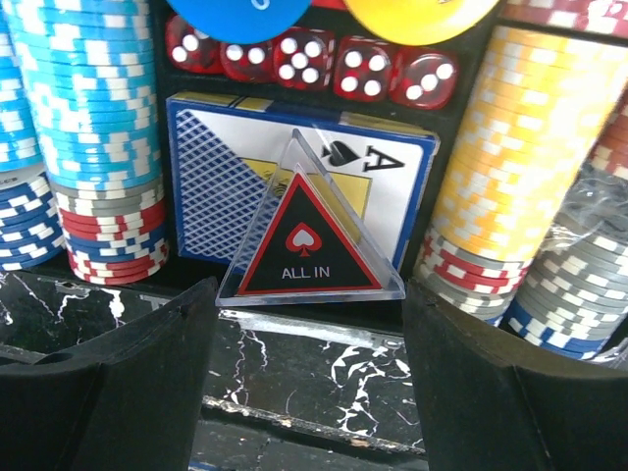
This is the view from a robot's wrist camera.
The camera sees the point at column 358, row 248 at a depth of 12.9 cm.
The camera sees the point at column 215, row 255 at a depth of 15.8 cm.
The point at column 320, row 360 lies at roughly 23.4 cm from the camera.
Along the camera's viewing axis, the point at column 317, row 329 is 20.4 cm out.
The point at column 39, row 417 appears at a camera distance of 5.3 cm.
